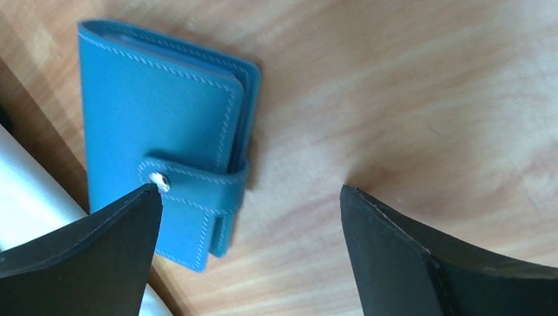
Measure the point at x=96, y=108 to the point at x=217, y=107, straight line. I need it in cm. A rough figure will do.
6 centimetres.
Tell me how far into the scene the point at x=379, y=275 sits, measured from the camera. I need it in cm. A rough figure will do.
9 centimetres.
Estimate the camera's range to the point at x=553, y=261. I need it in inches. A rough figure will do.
5 inches.
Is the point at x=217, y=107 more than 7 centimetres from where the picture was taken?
Yep.
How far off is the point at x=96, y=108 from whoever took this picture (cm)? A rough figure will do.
15 centimetres.
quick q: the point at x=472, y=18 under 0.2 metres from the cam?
Yep.
